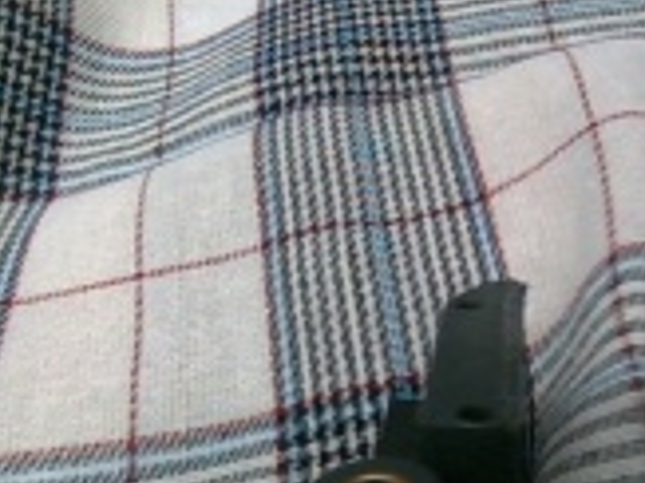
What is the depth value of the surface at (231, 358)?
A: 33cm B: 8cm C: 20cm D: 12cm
D

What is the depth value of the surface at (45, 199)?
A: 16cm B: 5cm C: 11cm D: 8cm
A

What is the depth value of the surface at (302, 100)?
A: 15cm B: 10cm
A

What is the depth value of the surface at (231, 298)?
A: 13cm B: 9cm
A

